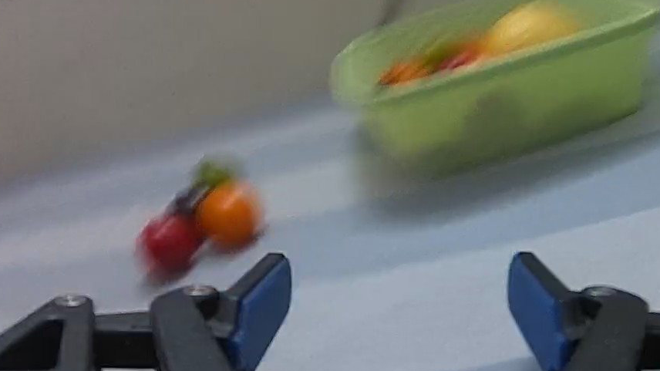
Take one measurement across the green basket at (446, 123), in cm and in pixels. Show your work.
Physical span ≈ 14.3 cm
Opposite edges: (362, 114), (655, 30)
Apparent span = √((655 − 362)² + (114 − 30)²) = 305 px
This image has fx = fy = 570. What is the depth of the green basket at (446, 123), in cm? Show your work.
Depth = focal length × physical span / apparent span = 570 × 14.3 / 305 = 26.7 cm
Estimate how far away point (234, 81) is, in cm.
53.8
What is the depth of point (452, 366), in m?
0.164
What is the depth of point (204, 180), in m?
0.310
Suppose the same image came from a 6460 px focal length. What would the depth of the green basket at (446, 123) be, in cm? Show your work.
Depth = focal length × physical span / apparent span = 6460 × 14.3 / 305 = 302.9 cm
